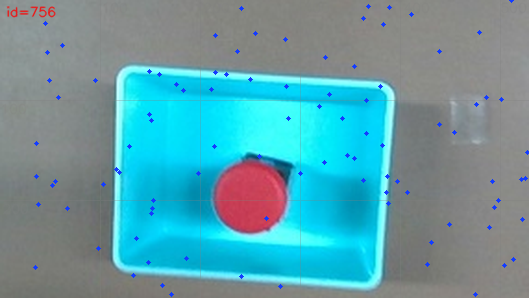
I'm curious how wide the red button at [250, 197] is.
0.038 m
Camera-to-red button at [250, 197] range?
0.368 m
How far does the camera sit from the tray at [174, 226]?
0.450 m
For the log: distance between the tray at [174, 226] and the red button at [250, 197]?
0.101 m
